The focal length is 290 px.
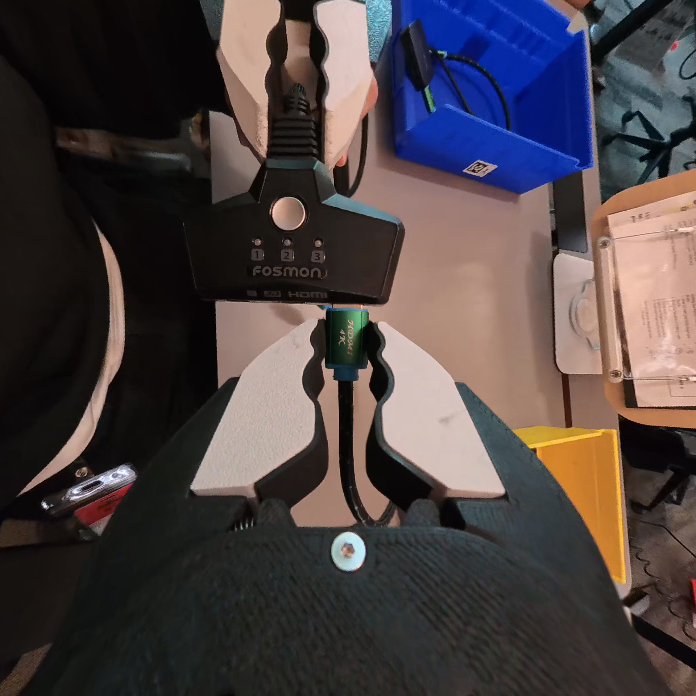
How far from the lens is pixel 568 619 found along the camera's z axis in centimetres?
4.3

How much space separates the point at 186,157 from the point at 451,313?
0.471 meters

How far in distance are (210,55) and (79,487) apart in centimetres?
40.5

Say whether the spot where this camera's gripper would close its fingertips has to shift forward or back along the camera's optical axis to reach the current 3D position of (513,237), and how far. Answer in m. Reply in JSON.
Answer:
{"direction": "forward", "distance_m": 0.362}

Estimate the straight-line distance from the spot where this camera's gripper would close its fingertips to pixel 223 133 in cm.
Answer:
32.0

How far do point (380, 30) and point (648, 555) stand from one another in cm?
310.2

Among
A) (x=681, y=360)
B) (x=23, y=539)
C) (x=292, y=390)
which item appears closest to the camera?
(x=292, y=390)

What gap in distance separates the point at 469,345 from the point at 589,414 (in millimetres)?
332

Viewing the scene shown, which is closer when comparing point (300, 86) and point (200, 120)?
point (300, 86)

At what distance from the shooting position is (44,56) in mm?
219

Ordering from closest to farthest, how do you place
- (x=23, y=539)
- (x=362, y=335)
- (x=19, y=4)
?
1. (x=362, y=335)
2. (x=19, y=4)
3. (x=23, y=539)

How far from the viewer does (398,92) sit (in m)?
0.372

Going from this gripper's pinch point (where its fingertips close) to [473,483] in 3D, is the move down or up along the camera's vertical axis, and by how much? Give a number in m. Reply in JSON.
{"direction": "down", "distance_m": 0.038}

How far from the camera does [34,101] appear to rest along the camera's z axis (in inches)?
9.07

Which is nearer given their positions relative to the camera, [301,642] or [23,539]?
[301,642]

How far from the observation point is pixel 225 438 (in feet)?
0.244

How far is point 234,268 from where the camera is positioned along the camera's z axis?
133 millimetres

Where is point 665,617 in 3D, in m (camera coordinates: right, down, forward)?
(2.166, 1.844, 1.995)

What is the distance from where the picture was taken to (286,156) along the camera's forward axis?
0.130m

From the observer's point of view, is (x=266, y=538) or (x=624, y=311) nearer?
(x=266, y=538)

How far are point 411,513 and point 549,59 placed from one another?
0.716 m

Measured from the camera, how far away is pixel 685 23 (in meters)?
1.696

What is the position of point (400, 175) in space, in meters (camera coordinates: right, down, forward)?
(0.074, -0.245, 0.415)

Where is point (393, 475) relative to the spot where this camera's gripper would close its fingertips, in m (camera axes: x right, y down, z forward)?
(0.011, 0.039, -0.074)

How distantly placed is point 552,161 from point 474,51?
219 mm

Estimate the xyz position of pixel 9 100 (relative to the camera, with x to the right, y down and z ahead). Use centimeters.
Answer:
(-24.3, -17.8, 21.0)

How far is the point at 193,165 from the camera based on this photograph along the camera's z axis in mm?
404
